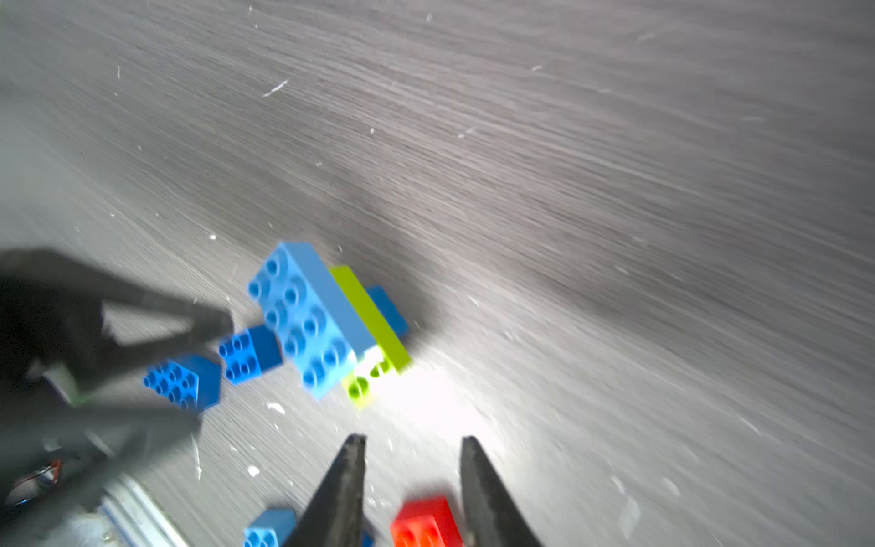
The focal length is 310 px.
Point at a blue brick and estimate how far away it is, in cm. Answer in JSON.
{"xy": [250, 352], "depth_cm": 21.1}
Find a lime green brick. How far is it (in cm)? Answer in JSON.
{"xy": [366, 382], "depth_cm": 15.1}
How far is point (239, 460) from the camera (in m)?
0.251
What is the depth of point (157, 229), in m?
0.271
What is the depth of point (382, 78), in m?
0.182
